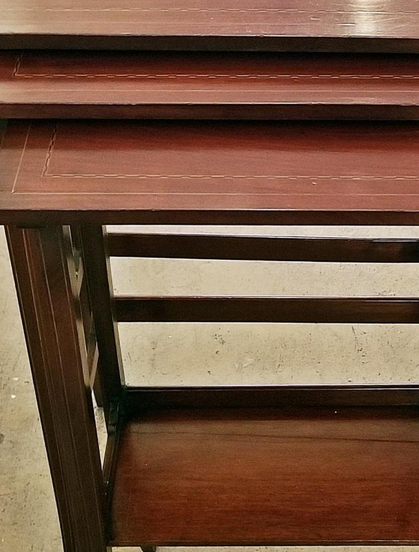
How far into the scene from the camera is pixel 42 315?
3.21 ft

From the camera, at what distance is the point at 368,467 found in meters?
1.22

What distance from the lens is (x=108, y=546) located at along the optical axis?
1.16m

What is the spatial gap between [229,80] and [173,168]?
94 millimetres

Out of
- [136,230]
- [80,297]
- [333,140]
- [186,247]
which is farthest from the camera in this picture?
[136,230]

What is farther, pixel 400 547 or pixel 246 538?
pixel 400 547

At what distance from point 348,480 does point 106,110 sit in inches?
20.8

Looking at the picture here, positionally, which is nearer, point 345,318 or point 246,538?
point 246,538

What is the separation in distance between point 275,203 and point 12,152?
0.71ft

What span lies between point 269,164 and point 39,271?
0.74ft

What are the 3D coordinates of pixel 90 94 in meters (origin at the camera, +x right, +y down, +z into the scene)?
(-0.10, -0.15, 0.90)

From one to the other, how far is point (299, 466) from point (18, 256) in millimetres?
412

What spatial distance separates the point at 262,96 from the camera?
89 cm

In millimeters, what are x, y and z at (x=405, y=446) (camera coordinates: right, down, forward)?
(220, 192, 1244)

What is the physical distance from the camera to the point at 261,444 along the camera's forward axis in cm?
126

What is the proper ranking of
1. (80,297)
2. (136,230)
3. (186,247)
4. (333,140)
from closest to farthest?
(333,140) < (80,297) < (186,247) < (136,230)

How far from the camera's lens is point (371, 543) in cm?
118

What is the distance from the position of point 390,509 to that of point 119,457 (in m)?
0.30

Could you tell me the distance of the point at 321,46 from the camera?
2.96ft

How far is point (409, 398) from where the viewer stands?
4.24 feet

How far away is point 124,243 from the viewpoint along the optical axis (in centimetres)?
138

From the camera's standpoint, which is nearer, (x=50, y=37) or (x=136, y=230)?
(x=50, y=37)

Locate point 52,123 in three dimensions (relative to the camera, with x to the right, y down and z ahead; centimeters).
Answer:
(-13, -12, 92)
